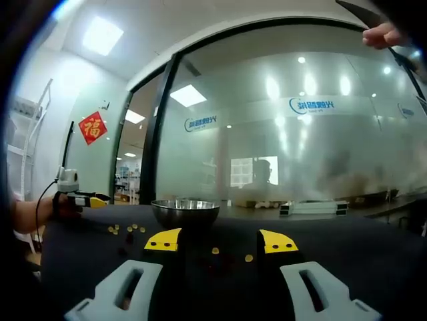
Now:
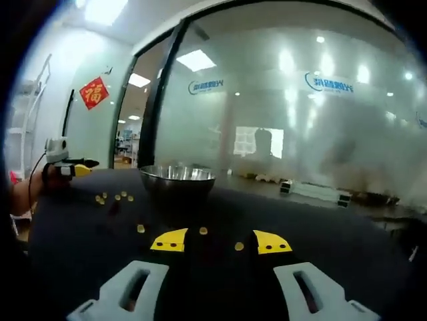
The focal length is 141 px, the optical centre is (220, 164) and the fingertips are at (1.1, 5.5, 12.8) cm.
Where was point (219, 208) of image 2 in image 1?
[224, 235]
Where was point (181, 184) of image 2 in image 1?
[189, 214]
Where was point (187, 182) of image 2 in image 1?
[194, 211]
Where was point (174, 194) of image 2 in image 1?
[183, 224]
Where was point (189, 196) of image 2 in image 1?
[196, 225]
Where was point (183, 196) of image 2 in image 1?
[191, 225]
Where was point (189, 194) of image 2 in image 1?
[196, 223]
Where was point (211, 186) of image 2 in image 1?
[216, 214]
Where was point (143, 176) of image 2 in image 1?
[154, 208]
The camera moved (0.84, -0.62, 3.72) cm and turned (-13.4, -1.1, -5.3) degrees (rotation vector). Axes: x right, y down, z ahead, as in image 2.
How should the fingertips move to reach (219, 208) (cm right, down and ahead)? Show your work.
In image 1: (224, 235)
Lens distortion: too large to triangulate
Depth ~ 38.0 cm
Right of the camera ~ -0.2 cm
Down from the camera ~ 12.2 cm
From the fingertips = (right, down, depth) - fingertips = (-0.2, 12.2, 38.0) - (1.1, 5.5, 12.8) = (-1.3, 6.7, 25.2) cm
Would closing now pinch that exact spot? no
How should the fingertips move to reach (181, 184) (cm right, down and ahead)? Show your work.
In image 1: (189, 214)
Lens distortion: too large to triangulate
Depth ~ 27.2 cm
Right of the camera ~ -7.7 cm
Down from the camera ~ 4.1 cm
From the fingertips = (right, down, depth) - fingertips = (-7.7, 4.1, 27.2) - (1.1, 5.5, 12.8) = (-8.8, -1.4, 14.4) cm
Would closing now pinch that exact spot? no
